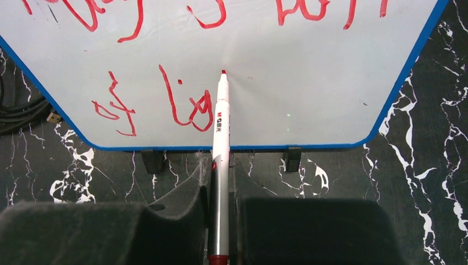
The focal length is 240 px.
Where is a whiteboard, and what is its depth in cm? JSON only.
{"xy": [124, 60], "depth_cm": 17.9}
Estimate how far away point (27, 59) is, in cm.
18.2
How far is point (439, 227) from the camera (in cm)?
24.6
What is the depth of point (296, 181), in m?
0.26
